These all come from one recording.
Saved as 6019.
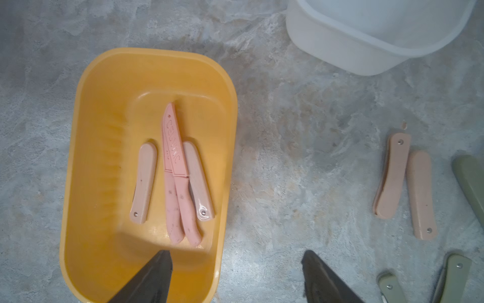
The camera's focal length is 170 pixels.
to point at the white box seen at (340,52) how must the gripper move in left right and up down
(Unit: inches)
4.5 right and 4.0 up
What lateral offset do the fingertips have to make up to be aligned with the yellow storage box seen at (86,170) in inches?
6.7 left
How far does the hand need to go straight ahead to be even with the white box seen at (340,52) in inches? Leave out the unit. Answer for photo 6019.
6.1
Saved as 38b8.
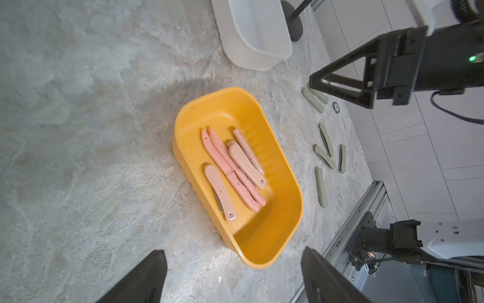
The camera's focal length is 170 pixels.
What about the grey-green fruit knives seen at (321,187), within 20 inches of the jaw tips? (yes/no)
Yes.
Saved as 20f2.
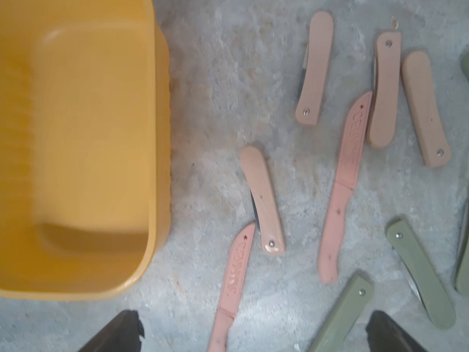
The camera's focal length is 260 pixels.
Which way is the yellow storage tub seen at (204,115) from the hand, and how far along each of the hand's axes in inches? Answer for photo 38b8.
2.1 left, 0.7 up and 8.7 forward
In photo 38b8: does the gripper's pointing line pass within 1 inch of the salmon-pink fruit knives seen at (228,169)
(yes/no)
No.
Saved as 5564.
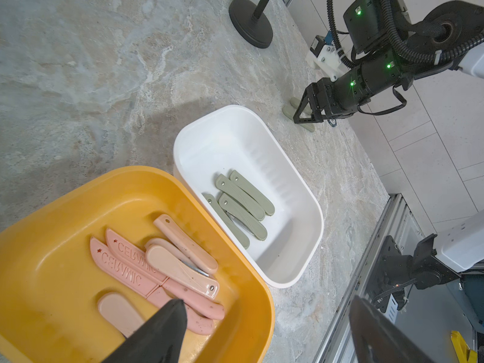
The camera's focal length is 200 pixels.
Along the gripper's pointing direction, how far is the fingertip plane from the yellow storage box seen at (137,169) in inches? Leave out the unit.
5.0
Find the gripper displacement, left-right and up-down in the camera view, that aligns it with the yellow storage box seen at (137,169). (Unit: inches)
5.2 left and 0.4 up
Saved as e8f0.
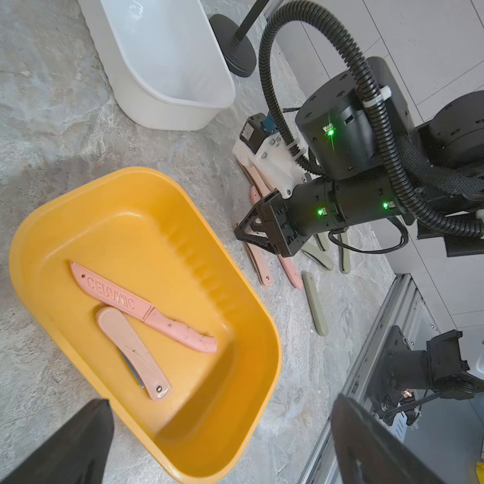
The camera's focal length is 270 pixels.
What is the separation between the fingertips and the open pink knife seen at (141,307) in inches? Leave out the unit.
7.5
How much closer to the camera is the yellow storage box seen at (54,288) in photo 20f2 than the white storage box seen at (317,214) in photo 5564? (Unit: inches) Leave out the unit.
5.3
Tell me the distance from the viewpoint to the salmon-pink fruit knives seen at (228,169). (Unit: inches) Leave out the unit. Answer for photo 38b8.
11.5
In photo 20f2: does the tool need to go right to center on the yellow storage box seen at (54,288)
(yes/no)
No.
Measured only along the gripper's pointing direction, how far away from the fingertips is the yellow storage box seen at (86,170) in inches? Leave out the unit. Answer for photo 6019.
4.0
